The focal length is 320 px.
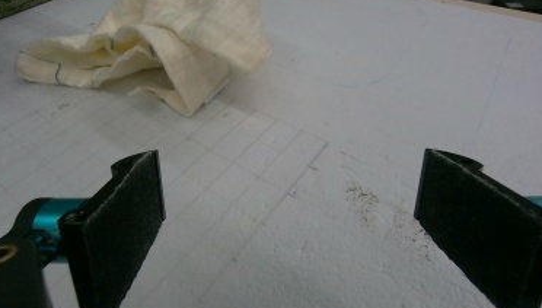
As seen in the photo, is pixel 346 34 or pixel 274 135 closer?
pixel 274 135

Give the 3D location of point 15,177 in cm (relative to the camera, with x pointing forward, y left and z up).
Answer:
(18.6, 15.7, -1.4)

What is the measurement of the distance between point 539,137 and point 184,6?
0.825 feet

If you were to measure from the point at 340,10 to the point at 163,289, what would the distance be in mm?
315

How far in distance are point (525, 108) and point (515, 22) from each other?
0.142 metres

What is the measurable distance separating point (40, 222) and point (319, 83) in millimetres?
213

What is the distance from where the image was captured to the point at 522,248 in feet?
0.213

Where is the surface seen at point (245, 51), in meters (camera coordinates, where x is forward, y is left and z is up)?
(0.209, 0.017, 0.068)

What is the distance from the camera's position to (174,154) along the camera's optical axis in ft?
0.653

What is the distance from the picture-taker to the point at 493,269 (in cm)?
7.2

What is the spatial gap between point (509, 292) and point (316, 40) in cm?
26.4

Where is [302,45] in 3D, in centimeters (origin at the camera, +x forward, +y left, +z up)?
(28.9, -2.8, 9.8)

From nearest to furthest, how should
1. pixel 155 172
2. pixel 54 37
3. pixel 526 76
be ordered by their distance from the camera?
1. pixel 155 172
2. pixel 526 76
3. pixel 54 37

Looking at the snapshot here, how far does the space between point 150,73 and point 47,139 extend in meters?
0.093

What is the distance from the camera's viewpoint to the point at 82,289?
0.063 m

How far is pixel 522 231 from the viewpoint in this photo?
65mm

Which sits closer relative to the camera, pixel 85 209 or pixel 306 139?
pixel 85 209

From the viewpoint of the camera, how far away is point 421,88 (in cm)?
24.3

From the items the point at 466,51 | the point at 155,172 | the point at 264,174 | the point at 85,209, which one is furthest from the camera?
the point at 466,51

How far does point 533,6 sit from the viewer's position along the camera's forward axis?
1708 millimetres

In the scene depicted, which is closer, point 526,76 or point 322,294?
point 322,294

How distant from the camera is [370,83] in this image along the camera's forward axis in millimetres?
248

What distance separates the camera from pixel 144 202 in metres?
0.089
